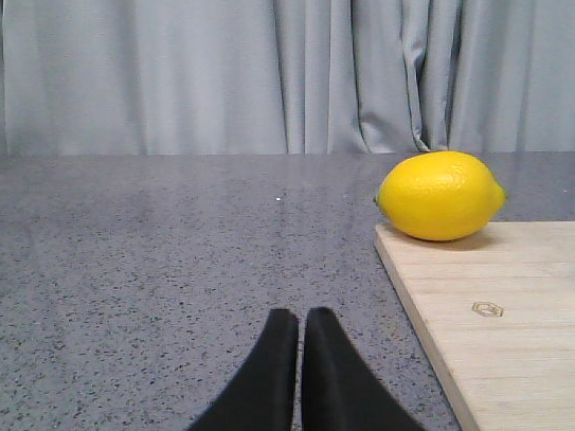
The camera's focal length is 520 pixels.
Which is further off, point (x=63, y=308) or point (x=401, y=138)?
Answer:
I'd go with point (x=401, y=138).
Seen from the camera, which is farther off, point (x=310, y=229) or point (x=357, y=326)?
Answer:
I think point (x=310, y=229).
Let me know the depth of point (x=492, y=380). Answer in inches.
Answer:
Somewhere near 9.5 in.
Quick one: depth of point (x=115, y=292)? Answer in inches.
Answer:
It's roughly 14.1 in from the lens.
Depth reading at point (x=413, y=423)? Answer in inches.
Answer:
The camera is 2.9 in from point (x=413, y=423).
